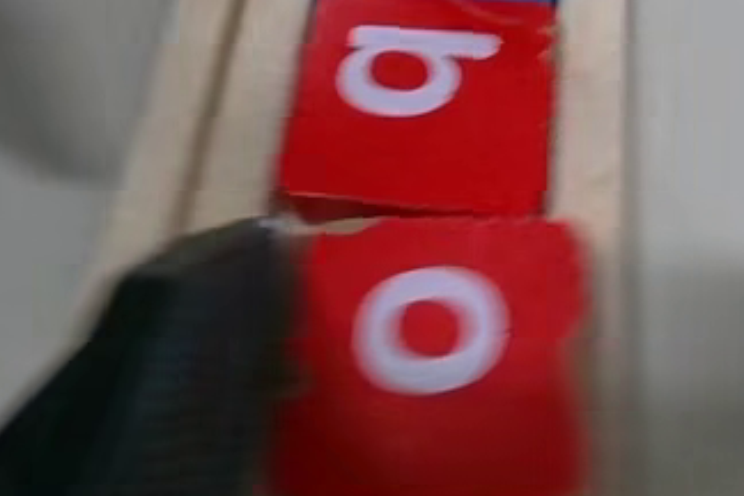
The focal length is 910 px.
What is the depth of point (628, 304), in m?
0.106
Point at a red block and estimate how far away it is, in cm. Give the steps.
Position in the image: (435, 405)
Edges: (297, 367), (577, 373)
Apparent span = √((577 - 297)² + (373 - 367)²) = 280 px
True span ≈ 2.7 cm
Distance = focal length · true span / apparent span = 910 · 2.7 / 280 = 8.8 cm
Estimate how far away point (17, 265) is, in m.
0.110
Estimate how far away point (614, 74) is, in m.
0.118
